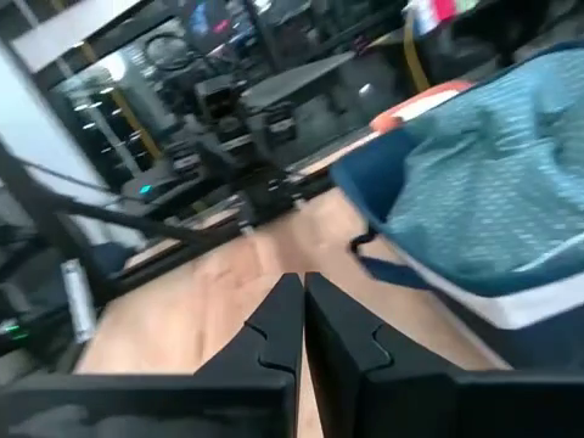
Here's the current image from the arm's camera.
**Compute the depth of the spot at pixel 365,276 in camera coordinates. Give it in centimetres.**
It's roughly 47.5 centimetres from the lens.

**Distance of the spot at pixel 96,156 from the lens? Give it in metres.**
I'd estimate 3.217 metres.

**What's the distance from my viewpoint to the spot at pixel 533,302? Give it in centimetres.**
Close to 19.2 centimetres.

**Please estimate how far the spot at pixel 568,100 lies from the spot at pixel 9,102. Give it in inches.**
It's about 132.2 inches.

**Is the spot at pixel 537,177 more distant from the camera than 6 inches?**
yes

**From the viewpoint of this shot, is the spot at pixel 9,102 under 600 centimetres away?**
yes

